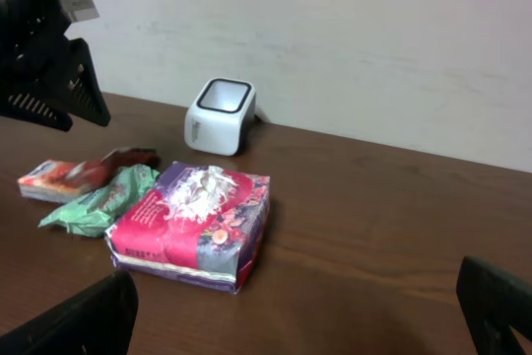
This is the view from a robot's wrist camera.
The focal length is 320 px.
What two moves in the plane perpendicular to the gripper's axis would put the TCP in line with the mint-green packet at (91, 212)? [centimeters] Left 19.2 centimeters, down 8.8 centimeters.
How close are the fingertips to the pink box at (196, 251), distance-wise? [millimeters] Approximately 182 millimeters.
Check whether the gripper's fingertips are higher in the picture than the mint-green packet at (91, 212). No.
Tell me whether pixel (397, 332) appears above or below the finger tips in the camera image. Below.
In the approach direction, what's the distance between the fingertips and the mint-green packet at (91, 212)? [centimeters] Approximately 19.1 centimeters.
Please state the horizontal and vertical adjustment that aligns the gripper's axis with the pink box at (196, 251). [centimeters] Left 7.6 centimeters, down 9.2 centimeters.
